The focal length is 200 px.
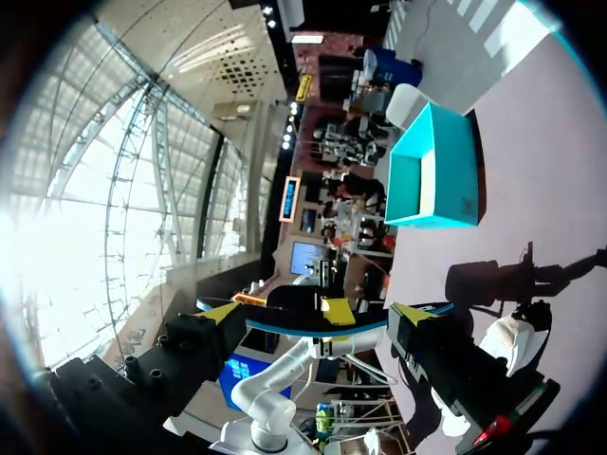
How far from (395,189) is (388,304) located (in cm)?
55.8

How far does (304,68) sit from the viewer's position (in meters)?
4.484

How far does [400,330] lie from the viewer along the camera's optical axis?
0.294 feet

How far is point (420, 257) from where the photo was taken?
25.82 inches

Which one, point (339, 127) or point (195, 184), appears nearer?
point (339, 127)

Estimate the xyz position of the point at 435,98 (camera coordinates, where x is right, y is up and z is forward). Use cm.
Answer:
(141.4, 160.8, 165.4)

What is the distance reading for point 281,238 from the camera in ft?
24.505

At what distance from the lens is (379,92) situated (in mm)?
2953

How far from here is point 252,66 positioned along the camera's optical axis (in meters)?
3.933

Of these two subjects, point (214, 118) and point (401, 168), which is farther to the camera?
point (214, 118)

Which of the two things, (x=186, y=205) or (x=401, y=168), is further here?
(x=186, y=205)

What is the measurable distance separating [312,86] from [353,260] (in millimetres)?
5333

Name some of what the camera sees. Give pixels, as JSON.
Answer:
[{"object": "insole", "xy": [285, 331]}]

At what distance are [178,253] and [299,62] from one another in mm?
6422

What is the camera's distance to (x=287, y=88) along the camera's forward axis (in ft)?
16.853

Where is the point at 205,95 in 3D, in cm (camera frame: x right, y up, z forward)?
(-323.8, 401.2, 409.5)

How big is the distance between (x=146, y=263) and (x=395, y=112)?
17.107ft

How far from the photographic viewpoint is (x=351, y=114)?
14.018 feet
